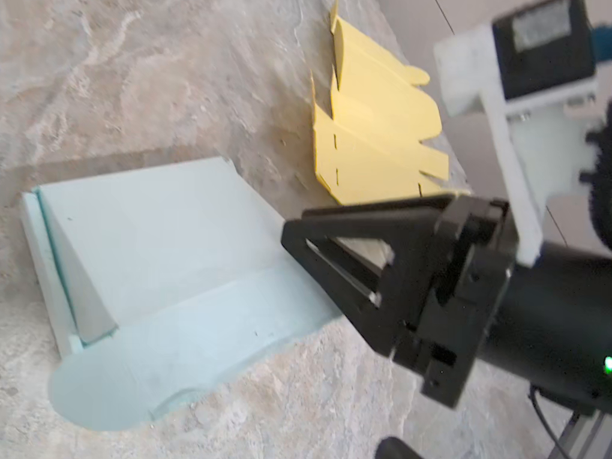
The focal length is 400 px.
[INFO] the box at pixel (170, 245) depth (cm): 21.1
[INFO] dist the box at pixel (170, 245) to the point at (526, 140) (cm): 16.2
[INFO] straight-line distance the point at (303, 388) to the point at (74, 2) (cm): 36.0
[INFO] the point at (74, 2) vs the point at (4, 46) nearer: point at (4, 46)
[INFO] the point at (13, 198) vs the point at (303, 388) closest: point at (13, 198)
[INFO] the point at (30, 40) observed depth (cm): 26.1
